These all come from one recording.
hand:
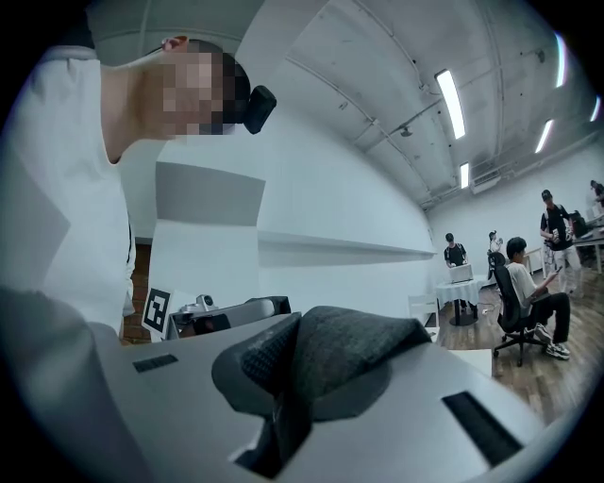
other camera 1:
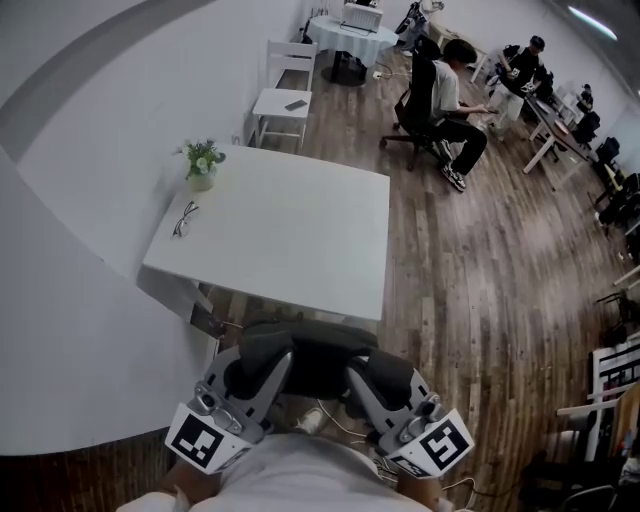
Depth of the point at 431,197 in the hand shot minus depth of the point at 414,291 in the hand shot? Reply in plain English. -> Something like 147 cm.
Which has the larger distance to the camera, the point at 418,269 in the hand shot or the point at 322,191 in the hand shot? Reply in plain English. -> The point at 418,269 in the hand shot is further.
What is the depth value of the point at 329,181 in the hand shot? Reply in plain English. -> Roughly 114 cm from the viewpoint.
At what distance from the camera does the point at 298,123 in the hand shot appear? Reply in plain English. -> It's roughly 123 cm from the lens.
